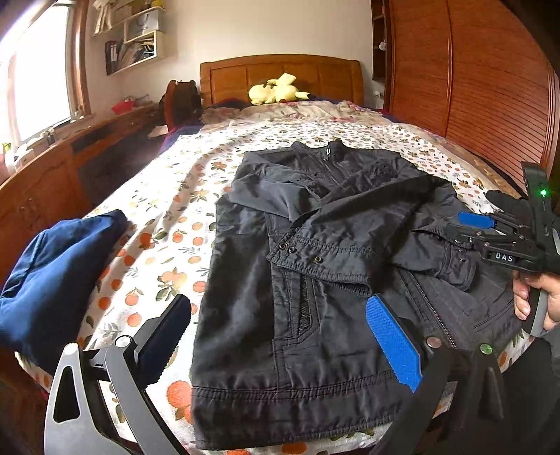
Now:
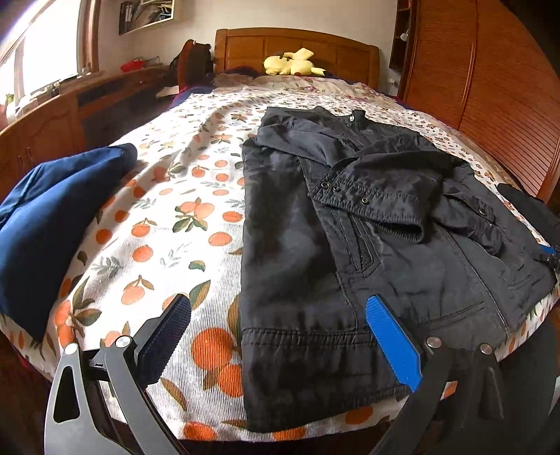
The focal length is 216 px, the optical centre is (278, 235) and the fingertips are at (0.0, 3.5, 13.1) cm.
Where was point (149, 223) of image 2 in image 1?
[138, 293]
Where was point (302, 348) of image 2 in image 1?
[229, 401]
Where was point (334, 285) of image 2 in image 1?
[268, 351]
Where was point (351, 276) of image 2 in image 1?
[285, 343]
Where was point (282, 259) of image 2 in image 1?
[224, 333]
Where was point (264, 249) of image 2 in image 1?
[213, 322]
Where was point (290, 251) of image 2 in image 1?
[232, 325]
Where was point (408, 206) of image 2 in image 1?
[359, 262]
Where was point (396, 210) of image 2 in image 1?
[346, 268]
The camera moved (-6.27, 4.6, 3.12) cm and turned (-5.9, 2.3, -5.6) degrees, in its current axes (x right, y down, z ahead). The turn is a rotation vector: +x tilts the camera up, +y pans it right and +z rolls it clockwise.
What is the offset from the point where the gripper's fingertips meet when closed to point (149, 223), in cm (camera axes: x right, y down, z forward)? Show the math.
Same point in image 1: (138, 293)
Lens distortion: too large to triangulate
Depth ~ 20.0 cm
Right of the camera ~ -13.8 cm
Down from the camera ~ -1.2 cm
From the fingertips = (right, down, depth) - fingertips = (-13.8, -1.2, 20.0) - (0.0, 3.5, 13.1) = (-13.8, -4.7, 6.9) cm
Would closing now pinch that exact spot? no
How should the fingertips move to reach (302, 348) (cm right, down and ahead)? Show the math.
Same point in image 1: (229, 401)
Lens distortion: too large to triangulate
Depth ~ 9.7 cm
Right of the camera ~ 1.2 cm
Down from the camera ~ 5.7 cm
From the fingertips = (right, down, depth) - fingertips = (1.2, 5.7, 9.7) - (0.0, 3.5, 13.1) = (1.2, 2.2, -3.4) cm
Would closing now pinch that exact spot? maybe
